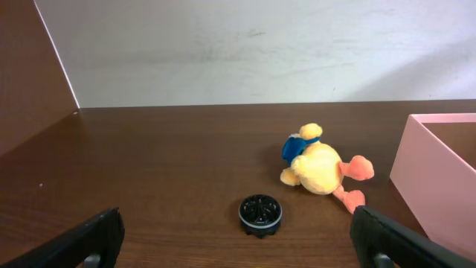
<question>Please estimate how far the yellow plush duck lies ahead of the gripper tips along its pointing axis.</question>
<answer>184mm</answer>
<question>left or right of the jaws: the yellow plush duck</question>
<answer>Right</answer>
